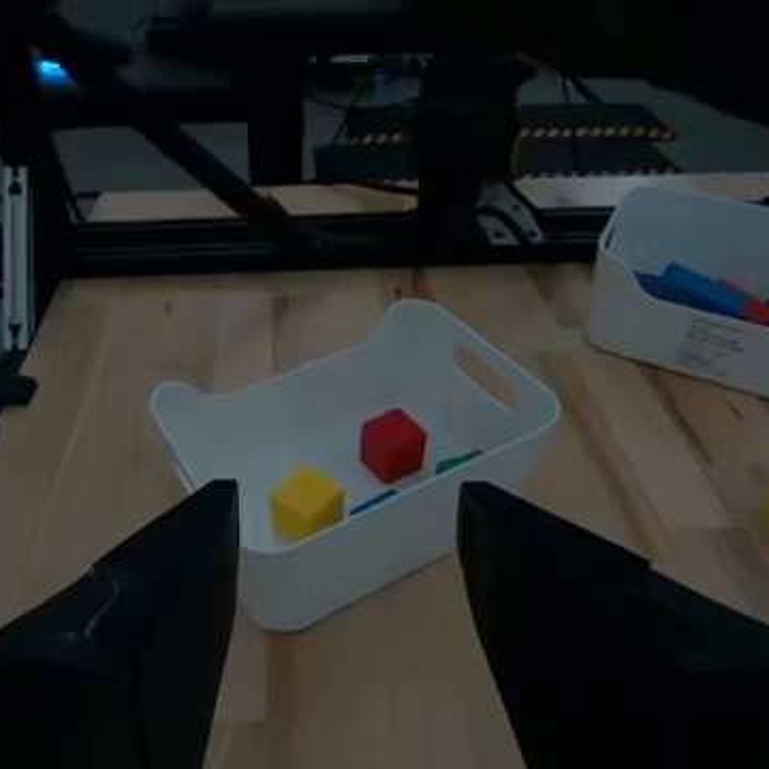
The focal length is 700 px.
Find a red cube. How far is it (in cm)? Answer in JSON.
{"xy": [394, 445], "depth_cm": 41.6}
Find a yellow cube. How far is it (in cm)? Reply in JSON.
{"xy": [308, 503], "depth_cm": 36.7}
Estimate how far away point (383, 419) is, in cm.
43.0
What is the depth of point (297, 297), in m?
0.606
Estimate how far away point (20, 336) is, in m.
0.564
